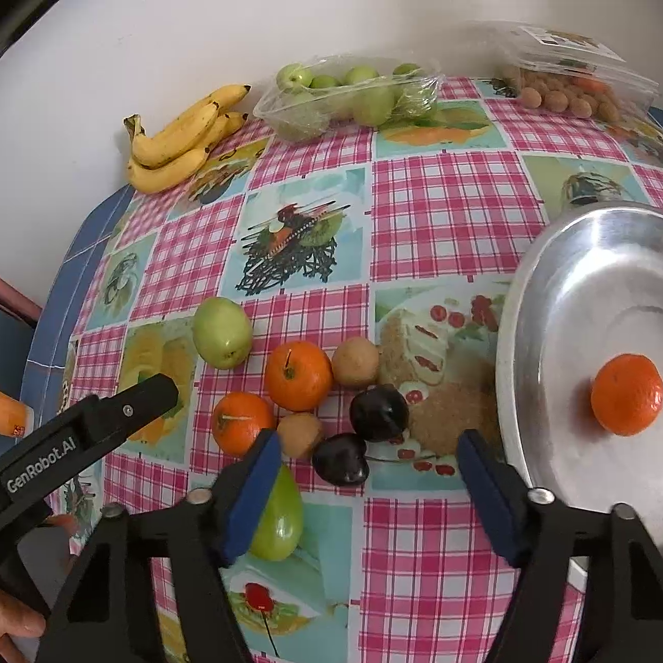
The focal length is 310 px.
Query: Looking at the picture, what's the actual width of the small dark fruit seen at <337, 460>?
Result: 26mm
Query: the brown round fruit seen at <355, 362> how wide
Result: 24mm
